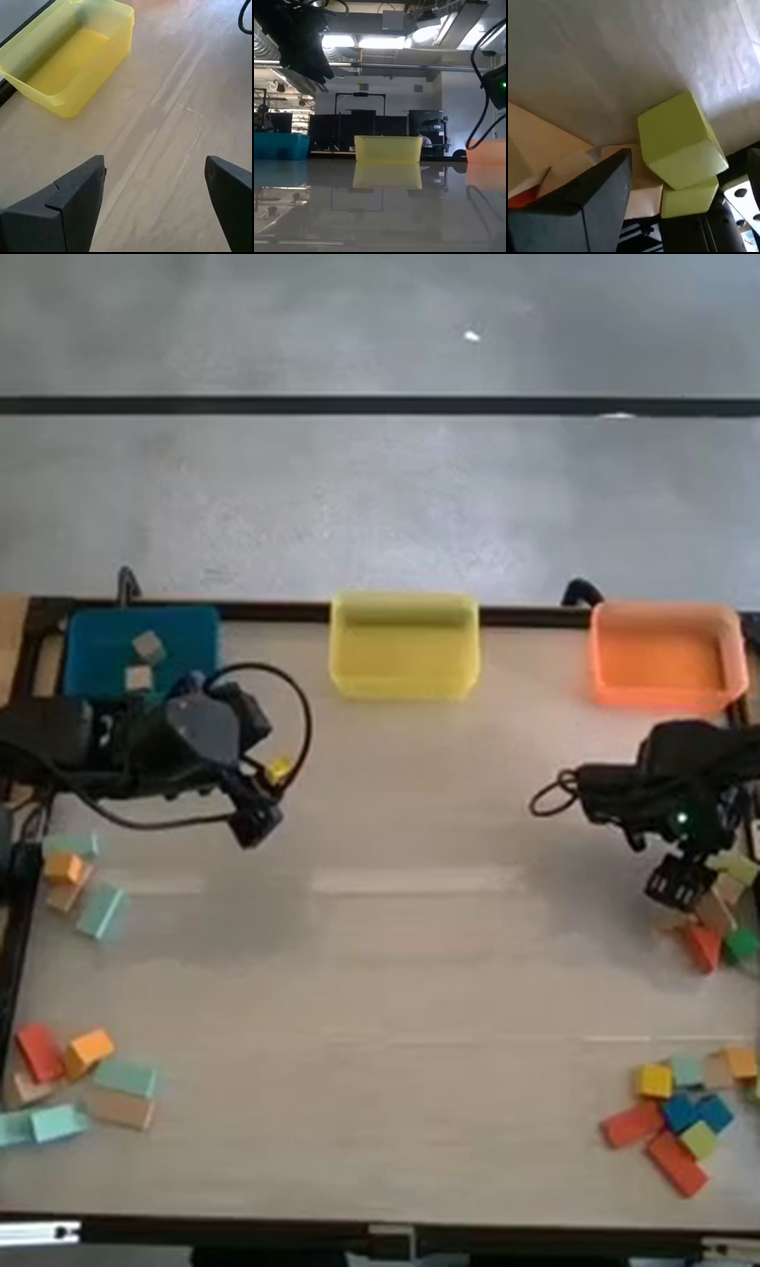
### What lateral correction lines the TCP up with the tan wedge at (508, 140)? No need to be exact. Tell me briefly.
From here, 8 cm to the left.

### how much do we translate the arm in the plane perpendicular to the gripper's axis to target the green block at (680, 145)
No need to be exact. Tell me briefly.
Slide 0 cm to the left and 1 cm up.

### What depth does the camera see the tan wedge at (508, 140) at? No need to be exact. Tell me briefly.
Around 10 cm.

